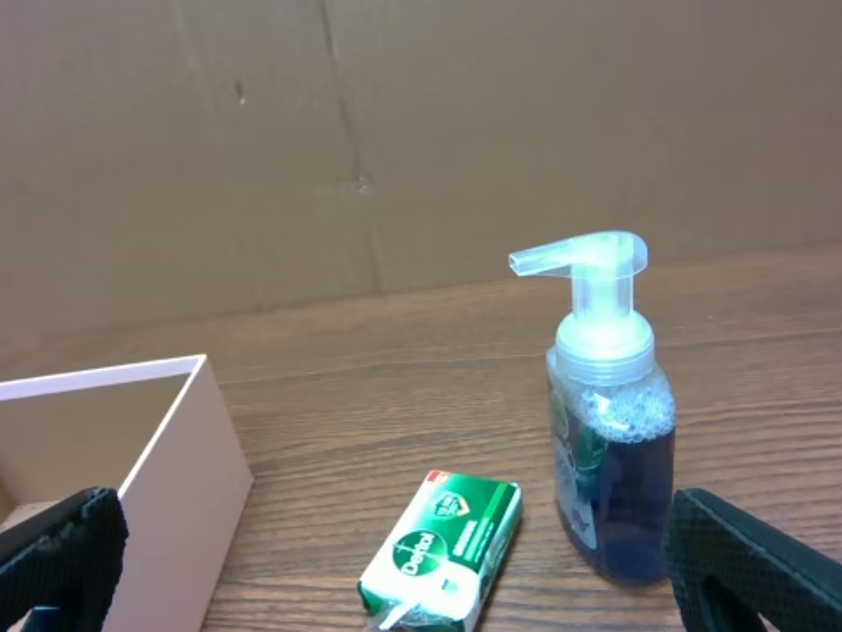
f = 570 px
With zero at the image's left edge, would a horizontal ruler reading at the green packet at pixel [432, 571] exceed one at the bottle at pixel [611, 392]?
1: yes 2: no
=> 2
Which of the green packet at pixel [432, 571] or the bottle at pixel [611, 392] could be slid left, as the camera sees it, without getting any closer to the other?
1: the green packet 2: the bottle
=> 1
